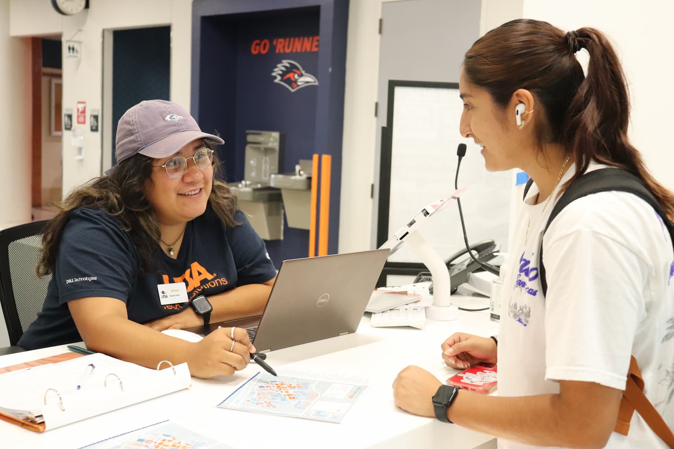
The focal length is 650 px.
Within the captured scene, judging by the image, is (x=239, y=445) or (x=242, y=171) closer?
(x=239, y=445)

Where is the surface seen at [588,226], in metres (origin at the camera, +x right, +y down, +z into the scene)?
(0.38, 0.00, 0.99)

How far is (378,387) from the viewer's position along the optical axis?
1.49m

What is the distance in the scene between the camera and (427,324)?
2.10 m

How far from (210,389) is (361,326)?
27.4 inches

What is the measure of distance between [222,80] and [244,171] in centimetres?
87

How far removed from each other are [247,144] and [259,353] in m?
4.61

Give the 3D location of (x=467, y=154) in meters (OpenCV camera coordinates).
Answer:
(0.78, -0.42, 3.88)

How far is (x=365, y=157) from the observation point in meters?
5.07

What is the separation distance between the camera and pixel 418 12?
466 cm

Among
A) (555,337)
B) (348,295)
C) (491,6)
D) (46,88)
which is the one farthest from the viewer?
(46,88)

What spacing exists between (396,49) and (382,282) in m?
2.00

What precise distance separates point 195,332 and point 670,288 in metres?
1.27

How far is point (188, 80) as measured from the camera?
612 centimetres

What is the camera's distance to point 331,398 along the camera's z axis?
139 centimetres

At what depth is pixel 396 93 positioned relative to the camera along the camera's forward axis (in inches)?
146

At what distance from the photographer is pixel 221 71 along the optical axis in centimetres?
603

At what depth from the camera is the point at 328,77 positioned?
494 cm

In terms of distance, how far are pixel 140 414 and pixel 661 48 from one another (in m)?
1.97

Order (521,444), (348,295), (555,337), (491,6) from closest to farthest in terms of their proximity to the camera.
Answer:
1. (555,337)
2. (521,444)
3. (348,295)
4. (491,6)

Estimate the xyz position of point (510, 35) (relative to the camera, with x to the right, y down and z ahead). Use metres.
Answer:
(0.32, -0.35, 1.20)

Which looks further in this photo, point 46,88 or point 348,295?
point 46,88

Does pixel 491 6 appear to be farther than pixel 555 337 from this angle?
Yes
